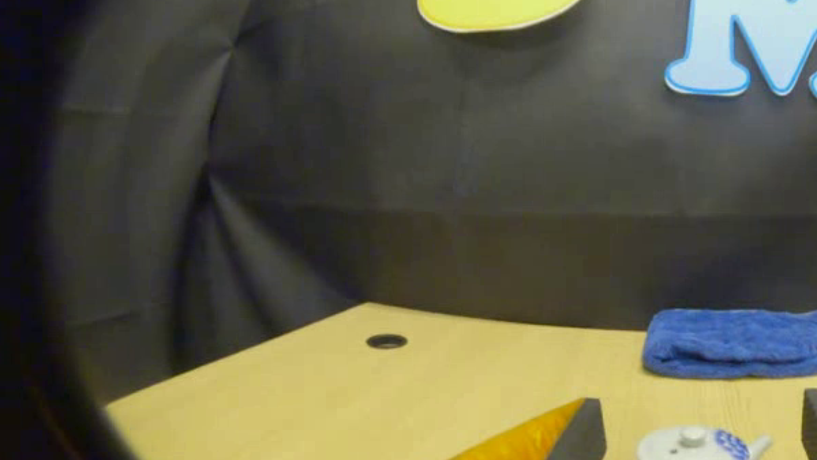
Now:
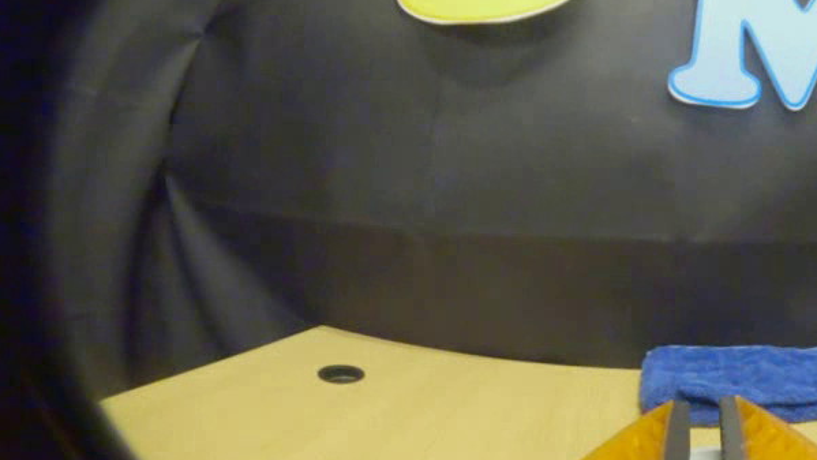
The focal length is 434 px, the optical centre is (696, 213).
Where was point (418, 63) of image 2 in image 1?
[442, 67]
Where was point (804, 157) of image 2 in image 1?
[794, 138]
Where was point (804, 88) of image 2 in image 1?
[790, 74]
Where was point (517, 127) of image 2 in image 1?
[535, 121]
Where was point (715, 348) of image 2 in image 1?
[714, 311]
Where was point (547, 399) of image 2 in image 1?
[565, 355]
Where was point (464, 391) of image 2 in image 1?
[494, 350]
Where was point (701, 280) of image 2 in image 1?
[701, 251]
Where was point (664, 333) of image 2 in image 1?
[672, 298]
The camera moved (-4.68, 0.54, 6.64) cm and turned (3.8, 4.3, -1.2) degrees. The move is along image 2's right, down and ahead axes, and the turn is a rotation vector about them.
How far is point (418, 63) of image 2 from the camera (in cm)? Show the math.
Match in image 1: (442, 67)
Lens distortion: too large to triangulate
Estimated depth ≈ 46.3 cm
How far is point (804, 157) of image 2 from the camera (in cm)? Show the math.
Match in image 1: (794, 138)
Lens distortion: too large to triangulate
Estimated depth ≈ 56.9 cm
